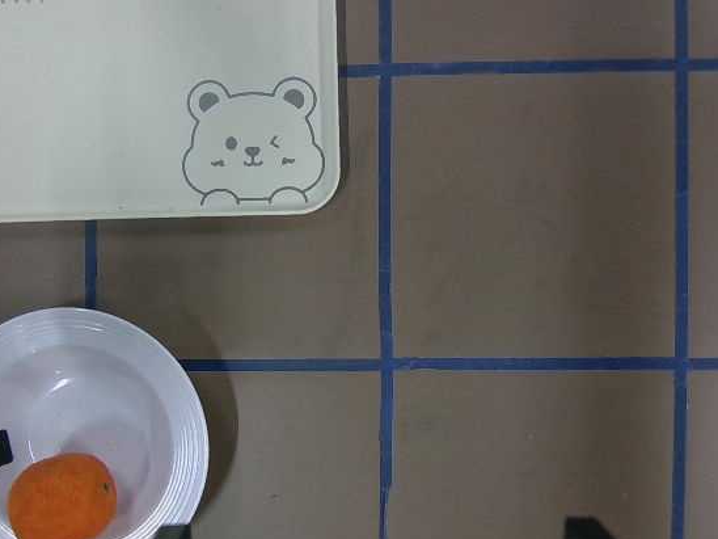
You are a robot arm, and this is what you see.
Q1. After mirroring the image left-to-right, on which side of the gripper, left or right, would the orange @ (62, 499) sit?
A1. Right

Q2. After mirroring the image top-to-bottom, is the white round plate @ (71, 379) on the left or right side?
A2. Left

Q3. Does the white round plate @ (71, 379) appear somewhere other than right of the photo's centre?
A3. Yes

